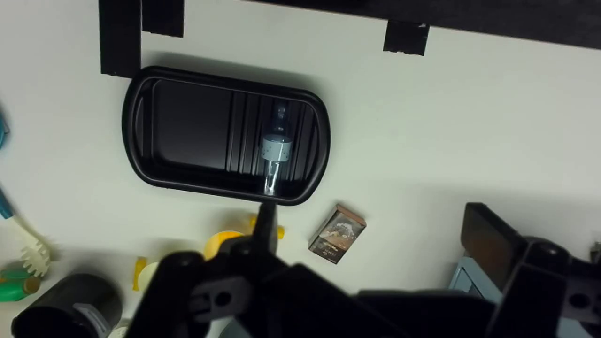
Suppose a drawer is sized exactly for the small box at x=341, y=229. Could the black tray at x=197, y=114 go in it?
no
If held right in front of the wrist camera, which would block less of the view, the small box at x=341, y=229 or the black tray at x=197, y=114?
the small box
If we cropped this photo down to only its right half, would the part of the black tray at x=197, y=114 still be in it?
no
